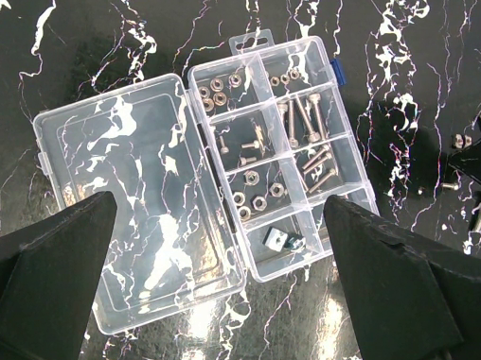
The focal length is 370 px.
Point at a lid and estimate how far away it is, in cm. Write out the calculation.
Position in the image: (127, 141)
Edge pixels: (102, 95), (174, 312)
Size in the image = √((174 − 102)² + (312 − 95)²) = 229 px
Physical size ≈ 21.1 cm
Depth = focal length × physical size / size in the image = 370 × 21.1 / 229 = 34.1 cm
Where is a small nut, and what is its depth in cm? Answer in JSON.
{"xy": [216, 84], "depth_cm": 36.2}
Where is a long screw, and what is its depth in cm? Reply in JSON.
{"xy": [312, 136], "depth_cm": 36.9}
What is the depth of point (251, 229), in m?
0.33
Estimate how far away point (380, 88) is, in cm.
40.1
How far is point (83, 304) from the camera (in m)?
0.12
